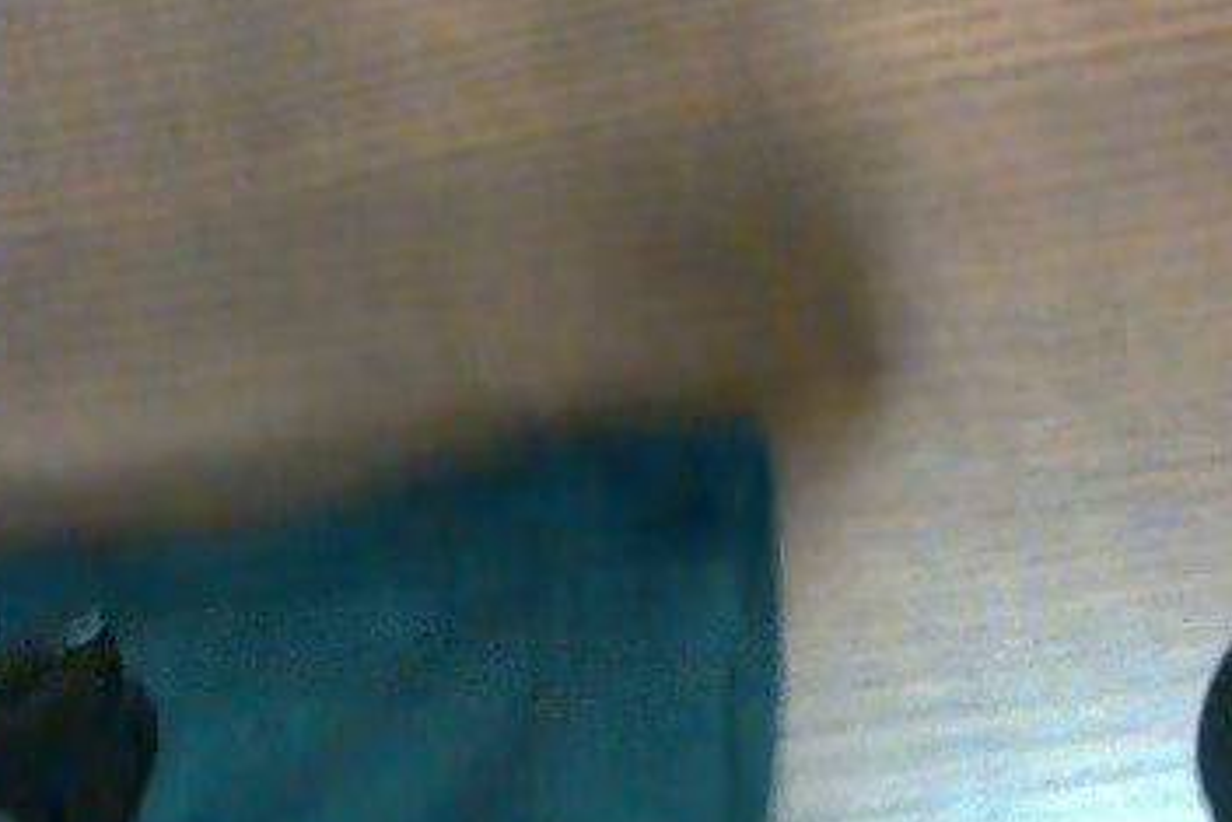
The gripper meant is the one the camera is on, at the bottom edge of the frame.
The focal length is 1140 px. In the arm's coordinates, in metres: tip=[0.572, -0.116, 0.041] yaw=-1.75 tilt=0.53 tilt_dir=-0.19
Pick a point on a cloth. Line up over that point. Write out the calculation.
Cloth: pixel (456, 669)
Going straight down, the gripper lands at: (666, 693)
Error right in the image ≈ -0.026 m
Error up in the image ≈ 0.002 m
Image right, in the arm's axes = (cos(yaw), sin(yaw)) = (cos(-1.75), sin(-1.75)) = (-0.178, -0.984)
Image up, in the arm's axes = (-sin(yaw), cos(yaw)) = (0.984, -0.178)
Move = error right · image right + error up · image up = -0.026 · (-0.178, -0.984) + 0.002 · (0.984, -0.178) = (0.007, 0.025) m
Goal = tip + move = (0.572, -0.116) + (0.007, 0.025) = (0.579, -0.091) m
Length of the move = √(0.007² + 0.025²) = 0.026 m
Lined up to begin with (within 0.02 m)? 0.026 ≥ 0.02, so no
